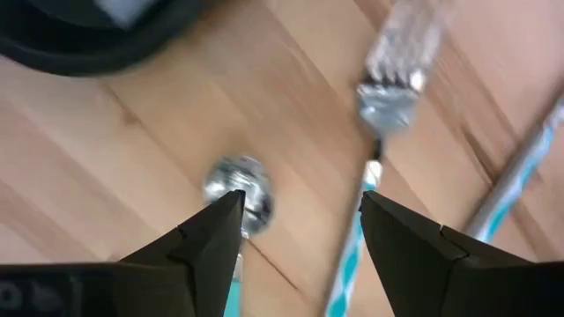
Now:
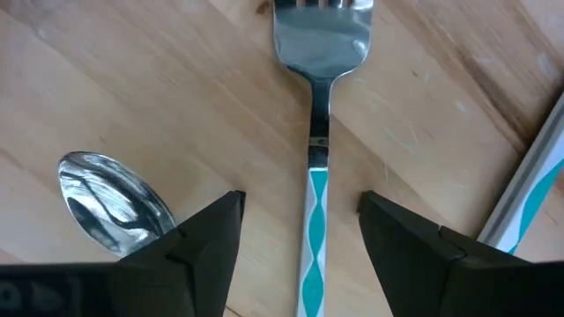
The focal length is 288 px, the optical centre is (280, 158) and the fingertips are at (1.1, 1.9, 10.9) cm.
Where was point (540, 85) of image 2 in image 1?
[505, 151]
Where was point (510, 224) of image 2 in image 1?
[482, 228]
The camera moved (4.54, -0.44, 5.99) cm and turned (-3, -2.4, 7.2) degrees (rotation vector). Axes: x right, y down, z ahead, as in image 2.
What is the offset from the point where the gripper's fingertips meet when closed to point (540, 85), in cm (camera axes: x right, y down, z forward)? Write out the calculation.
Same point in image 1: (505, 151)
Lens distortion: small
Corrected for the turn = (505, 151) rotated by (3, 2.4, -7.2) degrees = (523, 105)
Parallax in y = 105 − 85 = 20 px
Pixels from centre = 105 − 158 = -53 px
Depth = (focal length × move down − pixels from centre × move ahead) / parallax = (288 × (-0.44) − (-53) × 5.99) / 20 = (-126.72 − (-317.47)) / 20 = 190.75 / 20 = 9.5 cm
Right of the camera = (x − centre x) × depth / focal length = (540 − 280) × 9.5 / 288 = 8.6 cm
Down from the camera = (y − centre y) × depth / focal length = (85 − 158) × 9.5 / 288 = -2.4 cm
Offset = (right, down, depth) − fingertips = (8.6, -2.4, 9.5) − (1.1, 1.9, 10.9) = (7.5, -4.3, -1.4) cm
Between the fingers? no
